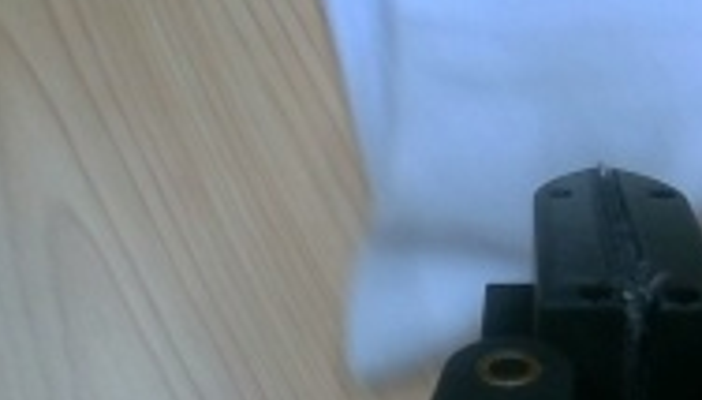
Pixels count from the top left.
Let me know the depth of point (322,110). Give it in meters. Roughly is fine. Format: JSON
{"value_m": 0.19}
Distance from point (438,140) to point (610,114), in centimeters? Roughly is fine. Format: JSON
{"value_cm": 4}
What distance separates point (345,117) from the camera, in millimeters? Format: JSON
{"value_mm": 184}
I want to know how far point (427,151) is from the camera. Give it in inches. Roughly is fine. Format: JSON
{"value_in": 7}
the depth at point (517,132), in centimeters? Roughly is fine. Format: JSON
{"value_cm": 17}
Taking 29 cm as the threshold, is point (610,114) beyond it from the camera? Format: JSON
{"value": false}
